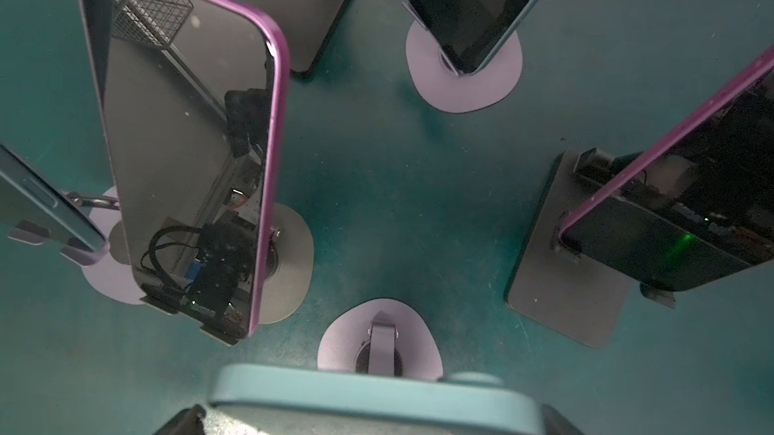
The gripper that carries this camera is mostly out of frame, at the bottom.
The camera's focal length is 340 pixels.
Q1. Is the fingertip distance to the lilac phone stand located at (378, 339) shorter than 24 centimetres?
a: No b: Yes
A1. b

